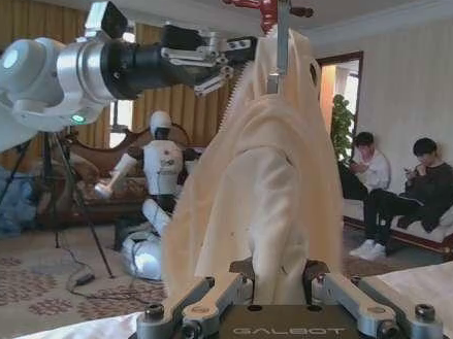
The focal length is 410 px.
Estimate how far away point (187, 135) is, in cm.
551.1
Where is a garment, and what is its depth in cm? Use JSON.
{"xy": [382, 204], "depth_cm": 357.2}
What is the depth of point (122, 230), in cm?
323.5
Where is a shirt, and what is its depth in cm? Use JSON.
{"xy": [376, 176], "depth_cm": 446.1}
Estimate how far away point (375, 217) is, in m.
3.661
